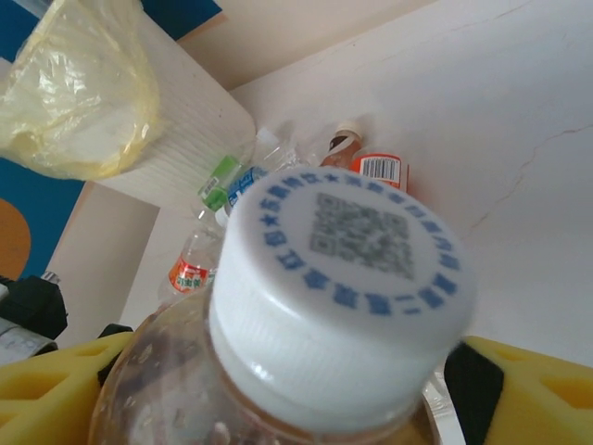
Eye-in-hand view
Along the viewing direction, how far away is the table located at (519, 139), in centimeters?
32.5cm from the camera.
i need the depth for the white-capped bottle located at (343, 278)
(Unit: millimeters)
Somewhere near 55mm.
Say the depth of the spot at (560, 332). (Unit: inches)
Its depth is about 10.0in.
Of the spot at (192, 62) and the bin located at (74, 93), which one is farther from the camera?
My answer is the spot at (192, 62).
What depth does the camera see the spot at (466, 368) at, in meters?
Estimated at 0.085m.
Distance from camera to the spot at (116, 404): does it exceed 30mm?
yes
